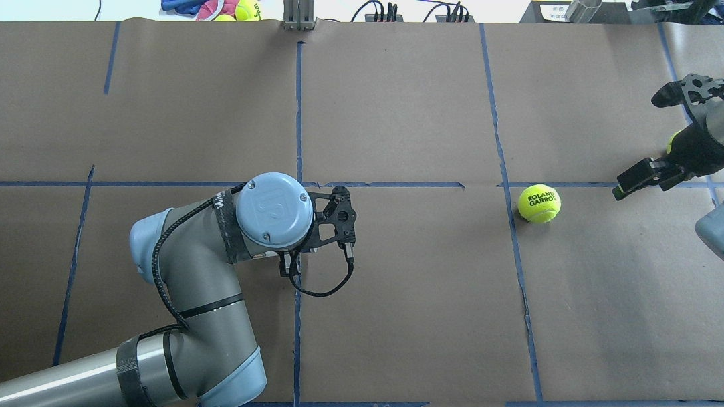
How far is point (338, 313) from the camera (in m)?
0.81
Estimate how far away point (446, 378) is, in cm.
77.1
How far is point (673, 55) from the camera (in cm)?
102.1
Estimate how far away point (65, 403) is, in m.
0.46
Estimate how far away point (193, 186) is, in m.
0.89
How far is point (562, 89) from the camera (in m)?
0.98
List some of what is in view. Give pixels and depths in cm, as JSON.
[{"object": "yellow tennis ball", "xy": [537, 203], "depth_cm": 82.2}, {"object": "aluminium frame post", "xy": [299, 15], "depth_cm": 99.2}, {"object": "yellow tennis ball on desk", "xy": [245, 10], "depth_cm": 111.6}, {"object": "blue and pink cloth", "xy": [204, 9], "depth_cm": 116.9}]
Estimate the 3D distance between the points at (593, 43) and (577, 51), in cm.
4.5
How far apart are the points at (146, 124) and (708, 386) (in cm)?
110.6
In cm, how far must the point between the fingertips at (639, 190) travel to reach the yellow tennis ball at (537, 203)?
15.8
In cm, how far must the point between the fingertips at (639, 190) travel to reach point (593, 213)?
11.0
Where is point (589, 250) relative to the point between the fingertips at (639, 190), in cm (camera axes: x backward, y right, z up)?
-7.3, -4.0, -10.3
